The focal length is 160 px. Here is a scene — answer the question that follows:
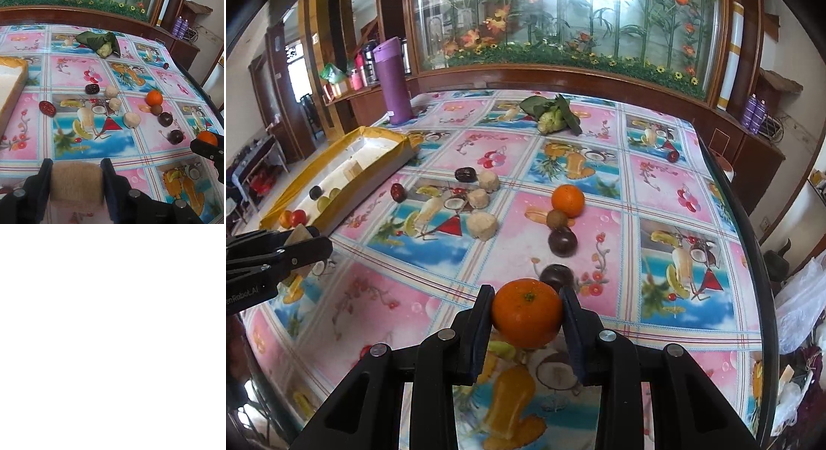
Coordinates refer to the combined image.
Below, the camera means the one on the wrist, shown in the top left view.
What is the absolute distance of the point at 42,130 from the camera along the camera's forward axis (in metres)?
0.21

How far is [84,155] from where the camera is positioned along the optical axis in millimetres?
201

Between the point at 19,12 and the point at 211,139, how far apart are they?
130.3cm

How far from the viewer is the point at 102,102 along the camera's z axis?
0.933 ft

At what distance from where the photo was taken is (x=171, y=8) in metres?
1.31

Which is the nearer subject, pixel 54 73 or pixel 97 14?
pixel 54 73

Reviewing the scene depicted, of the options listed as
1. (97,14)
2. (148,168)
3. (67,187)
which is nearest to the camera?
(67,187)

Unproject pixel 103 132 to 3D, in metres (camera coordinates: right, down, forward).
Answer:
(-0.013, 0.031, 0.239)

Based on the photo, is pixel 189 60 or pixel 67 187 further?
pixel 189 60

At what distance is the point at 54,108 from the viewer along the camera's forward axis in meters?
0.22

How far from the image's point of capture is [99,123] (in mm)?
249

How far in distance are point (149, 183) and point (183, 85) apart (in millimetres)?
371

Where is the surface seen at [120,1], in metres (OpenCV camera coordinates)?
(0.132, -0.961, 1.156)

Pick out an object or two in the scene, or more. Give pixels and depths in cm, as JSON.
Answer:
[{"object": "orange", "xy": [206, 137], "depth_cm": 18.8}, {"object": "beige fruit chunk", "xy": [76, 184], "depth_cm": 9.2}, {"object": "leaf-wrapped cauliflower", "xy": [102, 43], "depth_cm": 40.2}]

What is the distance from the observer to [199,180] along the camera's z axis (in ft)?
0.77

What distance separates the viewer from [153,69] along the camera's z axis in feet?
1.55

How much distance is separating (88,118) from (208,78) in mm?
1358

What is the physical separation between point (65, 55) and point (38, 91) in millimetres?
163
